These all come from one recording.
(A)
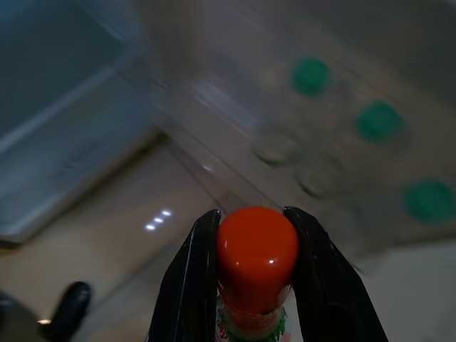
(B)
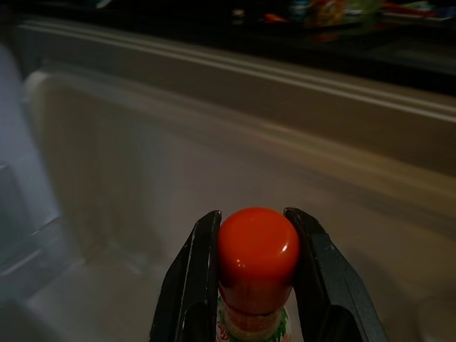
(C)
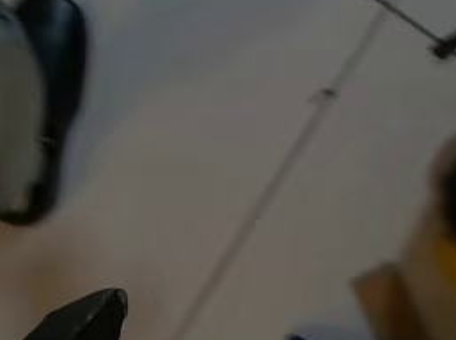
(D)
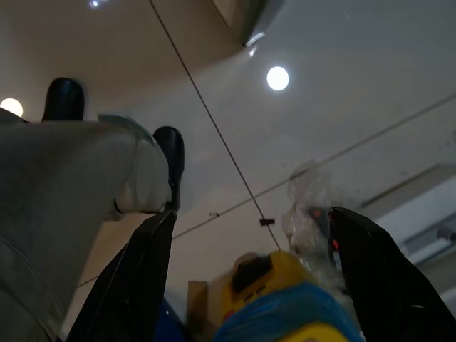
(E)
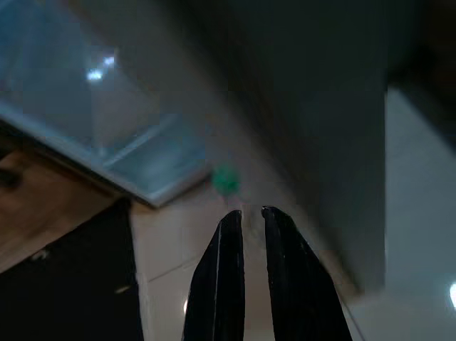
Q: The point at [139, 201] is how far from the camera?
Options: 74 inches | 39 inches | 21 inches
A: 39 inches
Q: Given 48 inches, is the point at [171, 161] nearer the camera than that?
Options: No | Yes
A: Yes
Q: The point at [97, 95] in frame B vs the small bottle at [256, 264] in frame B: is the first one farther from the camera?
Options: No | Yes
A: Yes
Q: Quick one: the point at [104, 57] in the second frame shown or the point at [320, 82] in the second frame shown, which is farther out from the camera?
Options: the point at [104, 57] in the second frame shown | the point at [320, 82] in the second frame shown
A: the point at [104, 57] in the second frame shown
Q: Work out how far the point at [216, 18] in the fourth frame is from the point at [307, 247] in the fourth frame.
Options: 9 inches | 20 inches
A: 20 inches
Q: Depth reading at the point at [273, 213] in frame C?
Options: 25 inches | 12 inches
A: 25 inches
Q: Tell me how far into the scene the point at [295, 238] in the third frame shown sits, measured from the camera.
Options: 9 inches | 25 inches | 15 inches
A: 25 inches
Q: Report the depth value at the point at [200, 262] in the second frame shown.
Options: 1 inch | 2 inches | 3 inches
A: 3 inches
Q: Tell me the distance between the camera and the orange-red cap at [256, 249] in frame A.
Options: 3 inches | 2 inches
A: 3 inches
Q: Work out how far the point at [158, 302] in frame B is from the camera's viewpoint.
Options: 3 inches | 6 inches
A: 3 inches
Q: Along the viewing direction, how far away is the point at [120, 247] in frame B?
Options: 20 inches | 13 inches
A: 13 inches
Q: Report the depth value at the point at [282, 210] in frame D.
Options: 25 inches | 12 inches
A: 25 inches
